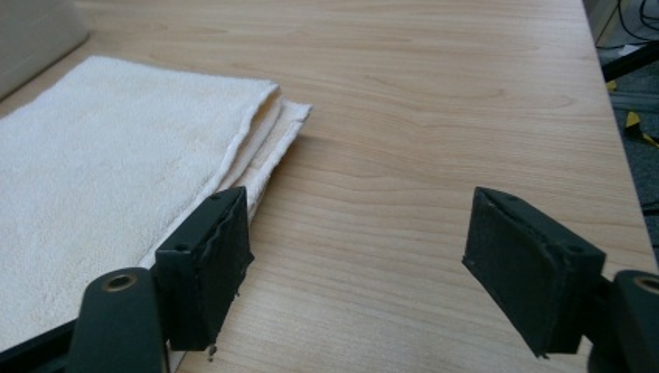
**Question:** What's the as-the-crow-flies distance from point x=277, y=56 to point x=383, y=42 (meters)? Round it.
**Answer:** Around 0.09 m, point to point.

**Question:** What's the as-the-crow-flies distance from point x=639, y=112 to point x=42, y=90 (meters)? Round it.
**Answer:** Around 1.44 m, point to point.

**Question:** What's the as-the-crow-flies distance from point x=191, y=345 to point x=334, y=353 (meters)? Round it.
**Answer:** Around 0.08 m, point to point.

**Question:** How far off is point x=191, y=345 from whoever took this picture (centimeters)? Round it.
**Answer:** Approximately 7 cm.

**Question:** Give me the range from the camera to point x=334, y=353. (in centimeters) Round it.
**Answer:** 14 cm, roughly.

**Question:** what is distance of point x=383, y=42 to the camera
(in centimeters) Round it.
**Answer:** About 28 cm from the camera.

